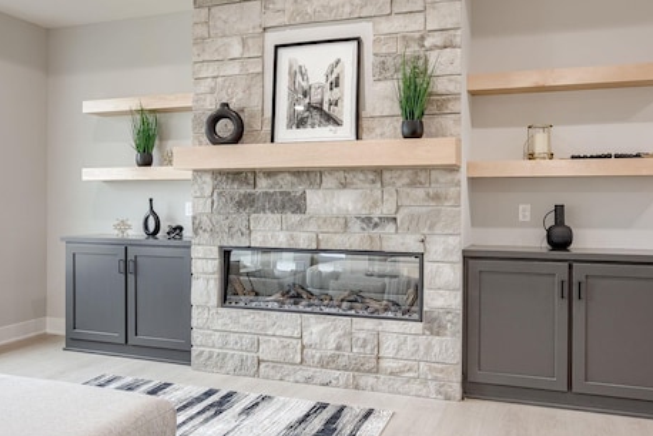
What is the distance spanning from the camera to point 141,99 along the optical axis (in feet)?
14.8

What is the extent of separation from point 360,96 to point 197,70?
126cm

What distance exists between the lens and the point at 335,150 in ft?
11.3

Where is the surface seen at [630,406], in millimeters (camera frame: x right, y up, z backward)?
(1722, -1069, -3238)

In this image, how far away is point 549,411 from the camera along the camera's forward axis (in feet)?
10.9

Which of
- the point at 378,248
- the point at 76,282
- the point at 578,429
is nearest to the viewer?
the point at 578,429

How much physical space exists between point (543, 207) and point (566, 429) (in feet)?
4.64

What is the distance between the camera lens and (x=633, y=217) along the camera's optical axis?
3.61 m

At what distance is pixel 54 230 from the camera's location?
5.16 m

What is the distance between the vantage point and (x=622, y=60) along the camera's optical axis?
11.9 feet

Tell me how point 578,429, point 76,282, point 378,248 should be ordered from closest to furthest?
point 578,429 < point 378,248 < point 76,282

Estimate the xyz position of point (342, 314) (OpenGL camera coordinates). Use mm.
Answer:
(106, -633, -3722)

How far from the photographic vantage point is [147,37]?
4.79 m

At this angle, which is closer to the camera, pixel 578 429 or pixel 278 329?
pixel 578 429

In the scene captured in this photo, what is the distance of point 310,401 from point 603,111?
262cm

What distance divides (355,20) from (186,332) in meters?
2.49

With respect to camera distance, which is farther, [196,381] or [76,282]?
[76,282]

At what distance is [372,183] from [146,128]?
2.07 m

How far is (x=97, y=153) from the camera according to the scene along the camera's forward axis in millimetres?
4986

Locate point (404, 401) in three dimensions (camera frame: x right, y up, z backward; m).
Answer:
(0.47, -1.11, -3.44)

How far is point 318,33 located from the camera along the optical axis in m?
3.78

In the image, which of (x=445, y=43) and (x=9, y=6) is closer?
(x=445, y=43)

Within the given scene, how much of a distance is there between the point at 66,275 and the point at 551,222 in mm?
3677
